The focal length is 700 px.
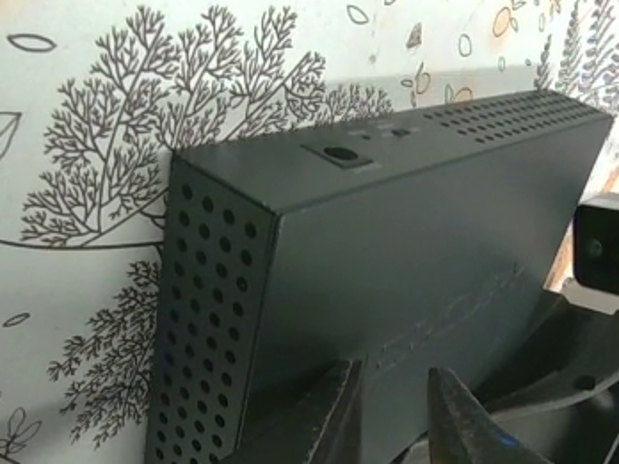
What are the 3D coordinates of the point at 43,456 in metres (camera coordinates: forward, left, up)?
(0.128, 0.048, -0.040)

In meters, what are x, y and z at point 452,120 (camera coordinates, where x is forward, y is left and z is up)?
(0.171, -0.035, 0.027)

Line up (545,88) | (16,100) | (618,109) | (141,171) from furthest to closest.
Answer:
(618,109) → (545,88) → (141,171) → (16,100)

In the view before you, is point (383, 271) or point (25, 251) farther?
point (383, 271)

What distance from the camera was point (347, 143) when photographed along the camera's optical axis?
14.0 centimetres

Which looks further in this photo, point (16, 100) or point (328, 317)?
point (328, 317)

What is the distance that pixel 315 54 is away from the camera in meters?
0.136

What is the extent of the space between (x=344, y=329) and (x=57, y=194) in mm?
59

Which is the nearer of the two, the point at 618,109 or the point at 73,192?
the point at 73,192

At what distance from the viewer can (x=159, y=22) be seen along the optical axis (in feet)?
0.351

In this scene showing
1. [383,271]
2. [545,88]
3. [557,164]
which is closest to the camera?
[383,271]

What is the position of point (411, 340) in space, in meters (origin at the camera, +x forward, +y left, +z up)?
(0.172, -0.026, -0.027)

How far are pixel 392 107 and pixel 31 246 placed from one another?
0.289ft

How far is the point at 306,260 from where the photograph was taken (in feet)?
0.385

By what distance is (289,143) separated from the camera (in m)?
0.133

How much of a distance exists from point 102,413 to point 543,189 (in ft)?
0.450

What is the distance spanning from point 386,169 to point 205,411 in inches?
2.21

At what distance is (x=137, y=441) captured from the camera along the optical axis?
0.147 metres

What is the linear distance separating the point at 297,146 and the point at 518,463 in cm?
7.2

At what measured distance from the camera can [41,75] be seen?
0.320ft

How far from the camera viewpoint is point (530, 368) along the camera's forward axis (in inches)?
10.54

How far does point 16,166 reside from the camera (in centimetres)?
10.0

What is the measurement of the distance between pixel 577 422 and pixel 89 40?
8.65 inches
